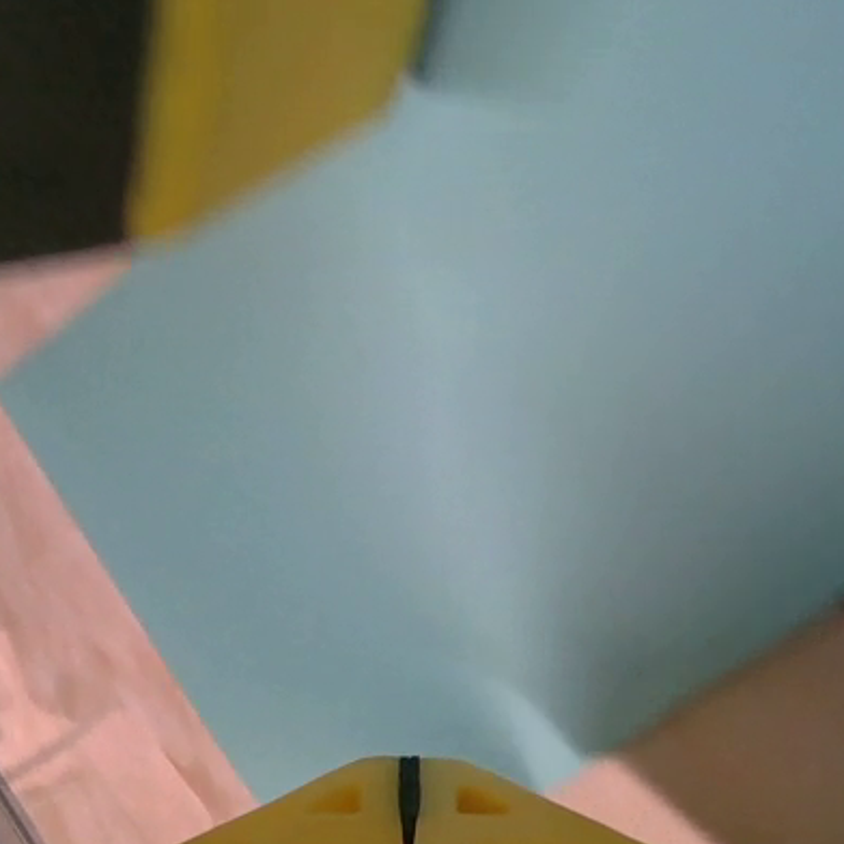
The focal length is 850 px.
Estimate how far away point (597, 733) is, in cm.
10.3
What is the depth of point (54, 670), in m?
0.223
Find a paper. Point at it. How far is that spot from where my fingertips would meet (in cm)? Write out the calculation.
Where the fingertips would meet: pixel (413, 805), depth ~ 9.3 cm
Paper: pixel (580, 388), depth ~ 9.6 cm
Forward = object depth - fingertip depth = 9.6 - 9.3 = 0.3 cm
Right of the fingertips ~ 1.9 cm
Down from the fingertips ~ -4.6 cm
Straight-line distance = sqrt(forward**2 + right**2 + down**2) = sqrt(0.3**2 + 1.9**2 + (-4.6)**2) = 5.0 cm
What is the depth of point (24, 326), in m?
0.197
